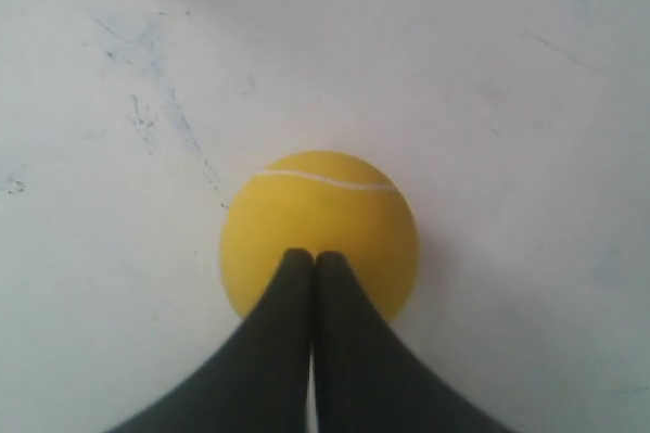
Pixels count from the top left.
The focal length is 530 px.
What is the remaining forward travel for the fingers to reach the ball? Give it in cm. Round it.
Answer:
2cm
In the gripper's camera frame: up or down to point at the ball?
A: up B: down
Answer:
A
